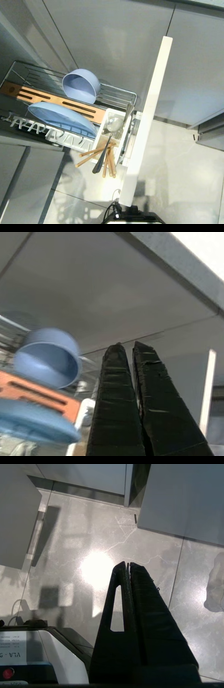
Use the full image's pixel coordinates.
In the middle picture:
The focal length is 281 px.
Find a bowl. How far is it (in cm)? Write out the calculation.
Position in the image: (47, 356)
Endpoints: (23, 344), (81, 370)
Size in pixels = √((81 − 23)² + (370 − 344)²) = 64 px
True size ≈ 10.1 cm
Distance from the camera = focal length × true size / size in pixels = 281 × 10.1 / 64 = 44.3 cm
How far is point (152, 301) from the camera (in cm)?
45.2
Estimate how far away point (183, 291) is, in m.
0.403
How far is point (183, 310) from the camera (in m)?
0.453
